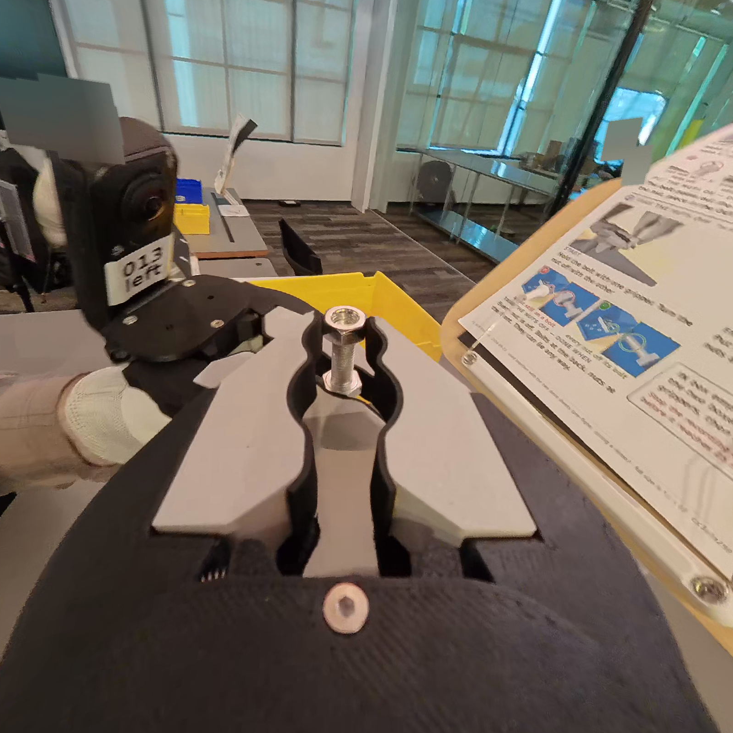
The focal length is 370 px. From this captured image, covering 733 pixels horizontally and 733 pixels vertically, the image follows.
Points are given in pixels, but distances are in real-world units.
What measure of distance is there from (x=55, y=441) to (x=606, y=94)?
1856mm

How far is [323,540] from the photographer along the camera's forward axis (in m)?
0.358

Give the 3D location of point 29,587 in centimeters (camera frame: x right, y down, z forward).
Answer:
(-27.4, 17.7, 28.4)

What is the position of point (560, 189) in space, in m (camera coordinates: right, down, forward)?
(0.786, -0.736, 1.557)

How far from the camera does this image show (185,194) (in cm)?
229.7

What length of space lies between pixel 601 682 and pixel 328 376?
0.437 ft

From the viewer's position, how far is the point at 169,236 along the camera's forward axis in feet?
0.583

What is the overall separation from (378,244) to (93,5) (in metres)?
3.586

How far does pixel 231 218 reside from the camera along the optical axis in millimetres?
2221

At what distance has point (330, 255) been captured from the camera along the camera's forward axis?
3.793 meters

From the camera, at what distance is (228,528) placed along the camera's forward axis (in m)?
0.063

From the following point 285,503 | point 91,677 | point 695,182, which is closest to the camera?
point 91,677

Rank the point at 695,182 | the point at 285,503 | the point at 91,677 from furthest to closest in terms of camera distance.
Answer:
the point at 695,182, the point at 285,503, the point at 91,677

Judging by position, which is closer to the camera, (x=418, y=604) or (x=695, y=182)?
(x=418, y=604)

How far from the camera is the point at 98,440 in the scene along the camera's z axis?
0.240 meters

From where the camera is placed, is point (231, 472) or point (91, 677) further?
point (231, 472)

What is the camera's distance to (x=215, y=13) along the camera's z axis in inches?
144.79

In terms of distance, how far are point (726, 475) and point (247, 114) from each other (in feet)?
17.886

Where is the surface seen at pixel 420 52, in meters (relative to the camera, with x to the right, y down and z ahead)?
(0.636, -3.953, 4.549)

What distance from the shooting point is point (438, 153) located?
183.75 inches

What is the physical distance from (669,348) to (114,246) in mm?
336

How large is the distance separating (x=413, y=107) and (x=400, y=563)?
589.8 centimetres

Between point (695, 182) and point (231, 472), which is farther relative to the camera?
point (695, 182)
